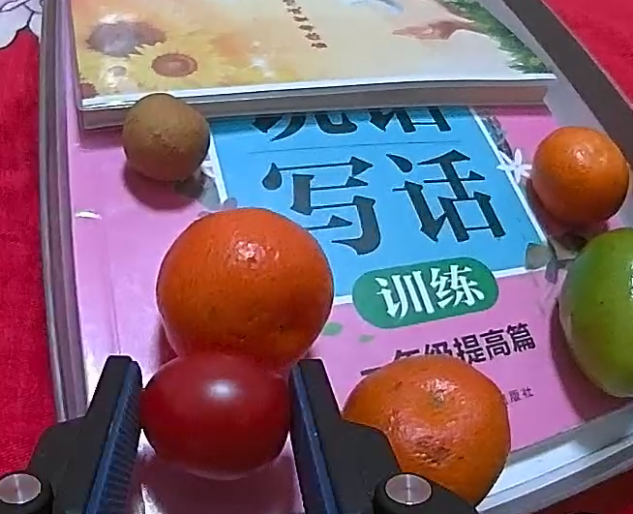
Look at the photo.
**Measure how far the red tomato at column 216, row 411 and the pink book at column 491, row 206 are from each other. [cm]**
14.0

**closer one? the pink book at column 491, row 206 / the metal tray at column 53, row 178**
metal tray

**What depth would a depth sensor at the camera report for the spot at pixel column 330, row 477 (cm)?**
8.5

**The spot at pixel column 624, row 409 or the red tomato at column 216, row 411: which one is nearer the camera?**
red tomato at column 216, row 411

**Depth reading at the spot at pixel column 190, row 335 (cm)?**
12.8

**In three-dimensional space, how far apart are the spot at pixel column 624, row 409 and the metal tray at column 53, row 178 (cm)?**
19.0

